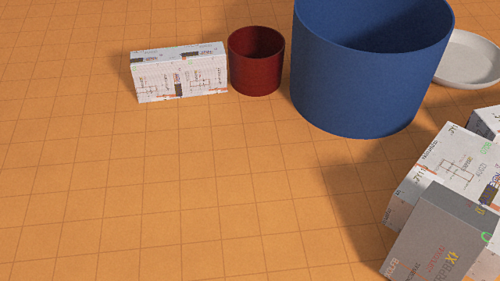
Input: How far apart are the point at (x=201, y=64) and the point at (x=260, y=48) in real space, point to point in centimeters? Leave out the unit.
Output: 8.5
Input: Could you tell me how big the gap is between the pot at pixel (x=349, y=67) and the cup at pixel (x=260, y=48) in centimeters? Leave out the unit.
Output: 0.7
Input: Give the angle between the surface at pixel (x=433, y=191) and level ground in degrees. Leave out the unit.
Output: 23
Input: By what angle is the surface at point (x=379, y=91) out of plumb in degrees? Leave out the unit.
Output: 2
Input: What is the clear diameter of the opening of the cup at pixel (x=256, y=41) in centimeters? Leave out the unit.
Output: 5.8
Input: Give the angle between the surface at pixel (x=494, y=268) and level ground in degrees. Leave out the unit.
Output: 90
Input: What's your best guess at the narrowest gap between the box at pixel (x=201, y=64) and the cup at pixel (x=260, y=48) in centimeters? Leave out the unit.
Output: 0.4
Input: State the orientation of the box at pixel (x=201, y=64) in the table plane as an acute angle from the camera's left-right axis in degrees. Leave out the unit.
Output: 11
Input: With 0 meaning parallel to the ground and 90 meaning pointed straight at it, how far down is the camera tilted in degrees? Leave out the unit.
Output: 47
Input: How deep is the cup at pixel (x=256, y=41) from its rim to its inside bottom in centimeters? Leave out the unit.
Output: 5.0
